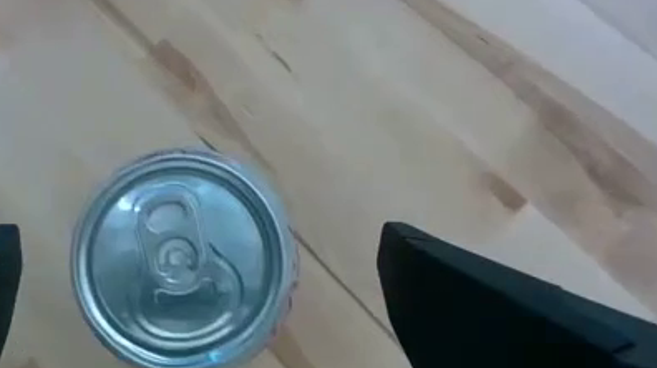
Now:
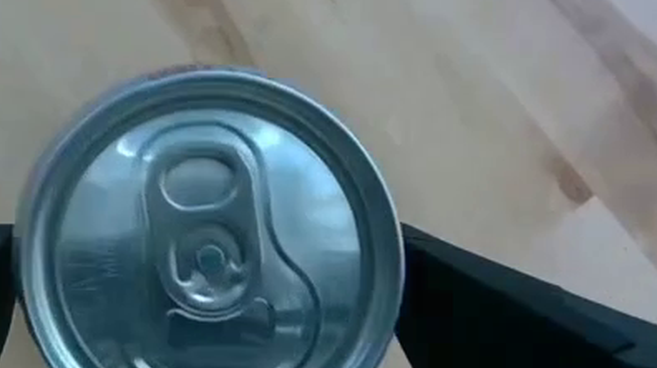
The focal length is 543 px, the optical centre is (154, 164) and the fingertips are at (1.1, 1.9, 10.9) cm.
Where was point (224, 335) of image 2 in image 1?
[189, 301]
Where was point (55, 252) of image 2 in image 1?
[92, 265]
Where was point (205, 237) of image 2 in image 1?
[173, 246]
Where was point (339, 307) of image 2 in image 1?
[253, 281]
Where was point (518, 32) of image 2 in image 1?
[444, 81]
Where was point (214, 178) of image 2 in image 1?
[175, 213]
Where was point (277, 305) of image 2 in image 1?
[217, 282]
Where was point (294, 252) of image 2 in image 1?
[224, 252]
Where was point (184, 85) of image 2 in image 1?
[155, 164]
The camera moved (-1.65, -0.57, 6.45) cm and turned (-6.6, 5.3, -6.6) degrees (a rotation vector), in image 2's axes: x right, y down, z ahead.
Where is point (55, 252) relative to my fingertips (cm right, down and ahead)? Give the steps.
In image 1: (92, 265)
Lens distortion: small
Without the rotation = (92, 265) rotated by (6.6, -5.3, 6.6) degrees = (34, 192)
Parallax in y = 192 - 252 = -60 px
Pixels from centre = 192 - 164 = 28 px
Depth = (focal length * move down - pixels from centre * move ahead) / parallax = (543 * (-0.57) - 28 * 6.45) / (-60) = (-309.51 - 180.6) / (-60) = -490.11 / (-60) = 8.2 cm
Right of the camera = (x - centre x) * depth / focal length = (55 - 154) * 8.2 / 543 = -1.5 cm
Down from the camera = (y - centre y) * depth / focal length = (252 - 164) * 8.2 / 543 = 1.3 cm
Offset = (right, down, depth) - fingertips = (-1.5, 1.3, 8.2) - (1.1, 1.9, 10.9) = (-2.6, -0.6, -2.7) cm
Between the fingers? maybe
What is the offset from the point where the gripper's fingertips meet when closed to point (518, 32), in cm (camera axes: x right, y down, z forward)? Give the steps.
In image 1: (444, 81)
Lens distortion: small
Without the rotation = (444, 81) rotated by (6.6, -5.3, 6.6) degrees = (398, 52)
Parallax in x = 398 - 518 = -120 px
Pixels from centre = 398 - 154 = 244 px
Depth = (focal length * move right - pixels from centre * move ahead) / parallax = (543 * (-1.65) - 244 * 6.45) / (-120) = (-895.95 - 1573.8) / (-120) = -2469.75 / (-120) = 20.6 cm
Right of the camera ≈ 14.0 cm
Down from the camera ≈ -5.1 cm
Offset = (right, down, depth) - fingertips = (14.0, -5.1, 20.6) - (1.1, 1.9, 10.9) = (12.9, -7.0, 9.7) cm
Between the fingers? no
